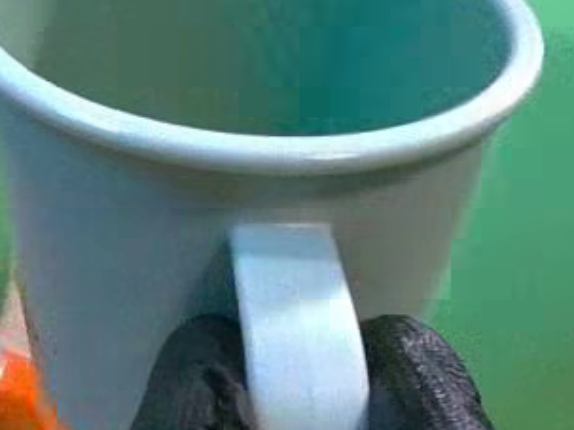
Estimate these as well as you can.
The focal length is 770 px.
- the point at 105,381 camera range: 11.1 centimeters
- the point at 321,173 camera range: 7.7 centimeters
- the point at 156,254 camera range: 9.0 centimeters
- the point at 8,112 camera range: 8.8 centimeters
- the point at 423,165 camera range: 8.4 centimeters
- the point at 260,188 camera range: 8.0 centimeters
